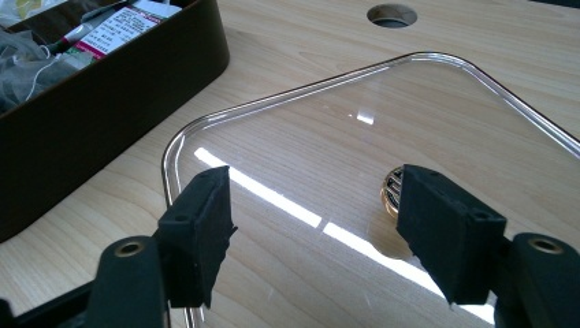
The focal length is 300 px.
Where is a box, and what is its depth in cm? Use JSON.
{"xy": [67, 131], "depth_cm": 17.6}
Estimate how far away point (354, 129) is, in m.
0.213
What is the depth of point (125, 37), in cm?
21.3
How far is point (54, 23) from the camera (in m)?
0.253
